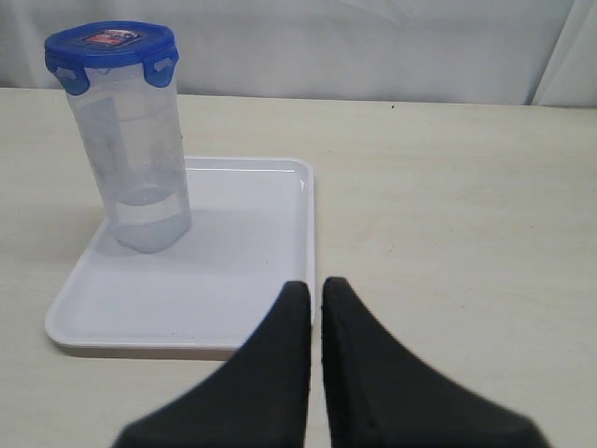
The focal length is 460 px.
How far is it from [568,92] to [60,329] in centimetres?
67.7

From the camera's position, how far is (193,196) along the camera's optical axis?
1.566 feet

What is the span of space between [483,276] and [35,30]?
2.196 feet

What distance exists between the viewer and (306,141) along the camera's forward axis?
1.904 ft

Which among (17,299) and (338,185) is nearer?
(17,299)

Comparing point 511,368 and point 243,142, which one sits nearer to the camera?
point 511,368

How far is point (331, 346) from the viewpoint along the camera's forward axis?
0.094 meters

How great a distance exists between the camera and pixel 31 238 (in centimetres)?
41.9

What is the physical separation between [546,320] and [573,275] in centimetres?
6.6

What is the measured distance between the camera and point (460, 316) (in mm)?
351

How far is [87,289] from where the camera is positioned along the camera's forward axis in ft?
1.207

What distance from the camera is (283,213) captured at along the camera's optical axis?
0.456 meters

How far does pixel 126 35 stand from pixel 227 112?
0.335 meters

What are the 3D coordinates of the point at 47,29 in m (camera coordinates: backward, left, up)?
(-0.658, 0.355, 0.250)

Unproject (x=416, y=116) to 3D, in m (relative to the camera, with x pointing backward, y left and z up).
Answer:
(-0.649, -0.168, 0.126)

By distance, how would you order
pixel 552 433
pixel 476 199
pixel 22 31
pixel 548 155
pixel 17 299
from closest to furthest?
pixel 552 433 → pixel 17 299 → pixel 476 199 → pixel 548 155 → pixel 22 31

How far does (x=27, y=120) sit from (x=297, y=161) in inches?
14.88

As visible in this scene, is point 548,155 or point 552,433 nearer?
point 552,433

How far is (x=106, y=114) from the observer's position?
313mm

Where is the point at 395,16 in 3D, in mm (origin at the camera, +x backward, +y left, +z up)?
(-603, -128, 247)

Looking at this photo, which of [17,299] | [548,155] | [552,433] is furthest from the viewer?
[548,155]

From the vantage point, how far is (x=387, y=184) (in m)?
0.502

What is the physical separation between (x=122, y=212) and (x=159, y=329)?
0.101 m
